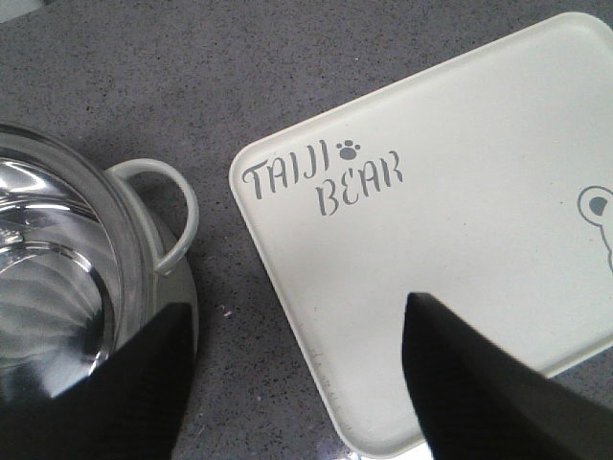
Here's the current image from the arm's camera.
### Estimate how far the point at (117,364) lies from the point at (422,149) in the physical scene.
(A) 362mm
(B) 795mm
(A) 362mm

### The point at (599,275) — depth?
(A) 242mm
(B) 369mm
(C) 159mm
(B) 369mm

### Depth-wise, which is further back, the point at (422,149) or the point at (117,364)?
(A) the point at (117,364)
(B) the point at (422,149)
(B) the point at (422,149)

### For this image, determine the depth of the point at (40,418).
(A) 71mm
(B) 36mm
(A) 71mm

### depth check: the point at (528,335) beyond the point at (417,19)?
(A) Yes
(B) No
(B) No

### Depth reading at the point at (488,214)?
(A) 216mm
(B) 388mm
(B) 388mm

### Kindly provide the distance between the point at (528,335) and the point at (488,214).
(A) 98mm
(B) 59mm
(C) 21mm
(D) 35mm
(A) 98mm

